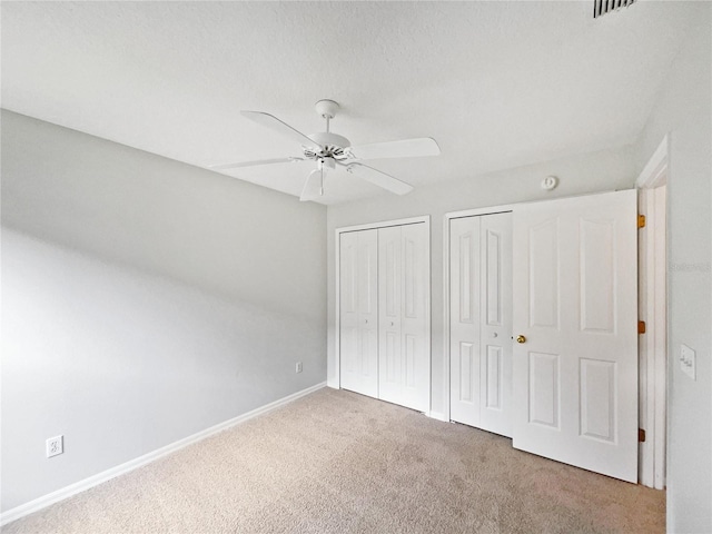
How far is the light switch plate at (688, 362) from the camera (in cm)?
116.0
